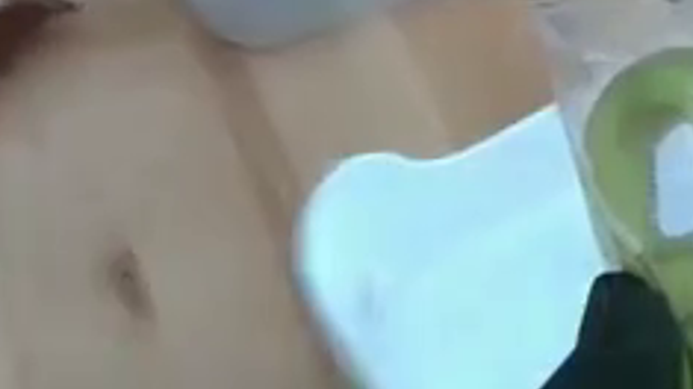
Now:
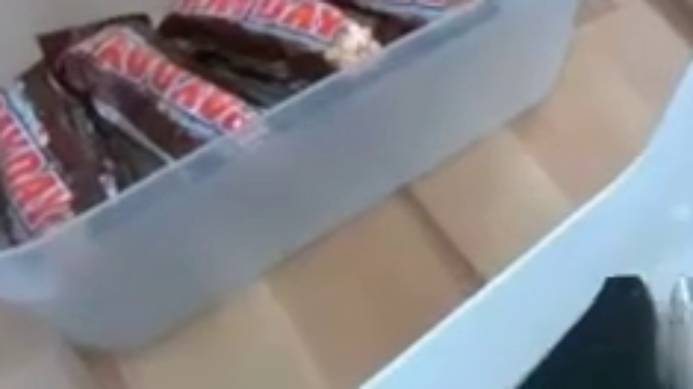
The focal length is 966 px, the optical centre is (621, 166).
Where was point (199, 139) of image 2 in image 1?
out of view
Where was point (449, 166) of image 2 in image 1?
out of view
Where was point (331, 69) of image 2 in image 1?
out of view
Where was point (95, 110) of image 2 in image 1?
out of view
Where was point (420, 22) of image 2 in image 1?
out of view
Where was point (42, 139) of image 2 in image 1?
out of view
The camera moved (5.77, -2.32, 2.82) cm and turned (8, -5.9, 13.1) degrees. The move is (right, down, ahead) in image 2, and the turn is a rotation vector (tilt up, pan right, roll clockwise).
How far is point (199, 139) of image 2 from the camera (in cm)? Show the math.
In image 1: out of view, so can't triangulate
Estimated depth ≈ 27.6 cm
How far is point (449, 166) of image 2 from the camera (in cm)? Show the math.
In image 1: out of view, so can't triangulate
Estimated depth ≈ 30.5 cm
